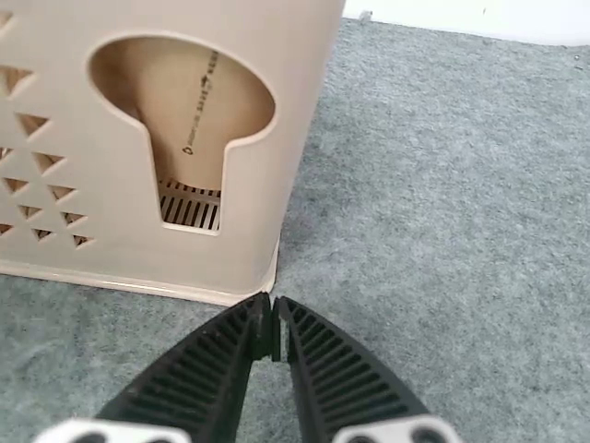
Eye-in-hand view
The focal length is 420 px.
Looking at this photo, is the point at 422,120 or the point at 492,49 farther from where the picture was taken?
the point at 492,49
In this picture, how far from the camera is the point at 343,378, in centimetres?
around 9.4 cm
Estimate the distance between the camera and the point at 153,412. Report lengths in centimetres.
around 8.1 cm
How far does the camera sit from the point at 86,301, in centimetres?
around 17.1 cm
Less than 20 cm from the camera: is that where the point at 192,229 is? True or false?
true
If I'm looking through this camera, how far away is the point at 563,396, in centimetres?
around 18.4 cm
